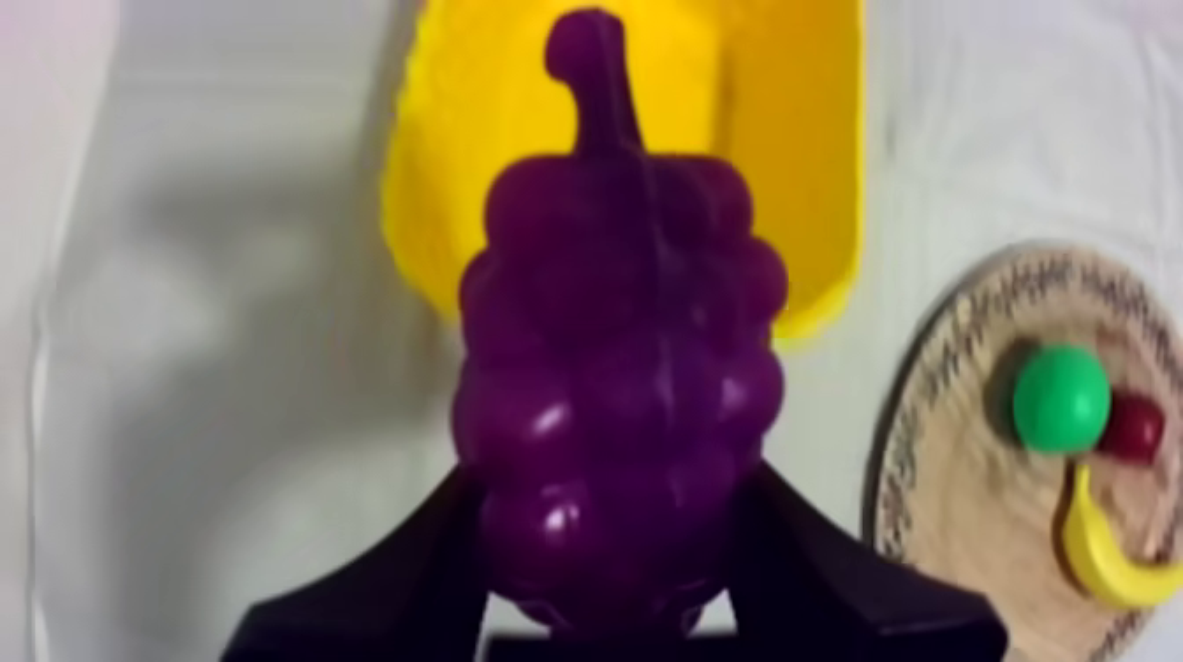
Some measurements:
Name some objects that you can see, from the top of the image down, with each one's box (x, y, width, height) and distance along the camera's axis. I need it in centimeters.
- yellow plastic container: [382, 0, 481, 338], 33.9 cm
- round decorated plate: [868, 248, 315, 414], 37.4 cm
- green ball: [1012, 345, 99, 109], 32.8 cm
- red toy fruit: [1097, 391, 68, 74], 34.6 cm
- yellow toy banana: [1062, 463, 121, 146], 34.8 cm

